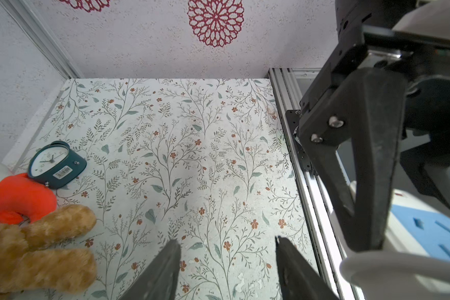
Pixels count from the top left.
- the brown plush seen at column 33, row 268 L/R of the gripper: left
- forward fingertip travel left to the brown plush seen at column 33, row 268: 4 inches
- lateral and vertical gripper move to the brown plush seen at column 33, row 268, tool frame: 12 inches to the left, 7 inches down
